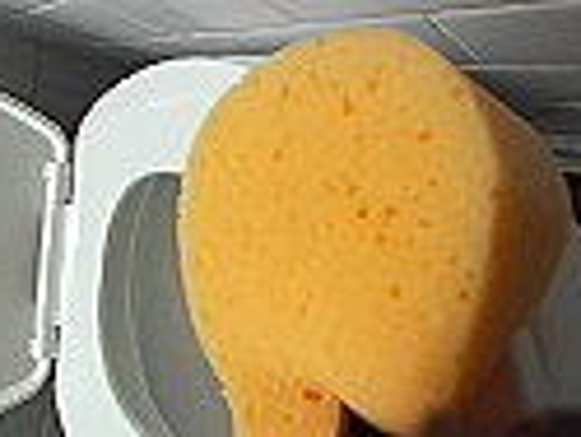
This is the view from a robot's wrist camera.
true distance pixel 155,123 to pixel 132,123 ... 35 millimeters.
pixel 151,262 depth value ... 451 millimeters.
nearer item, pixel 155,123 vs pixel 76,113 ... Pixel 155,123.
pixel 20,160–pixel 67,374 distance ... 219 millimeters.
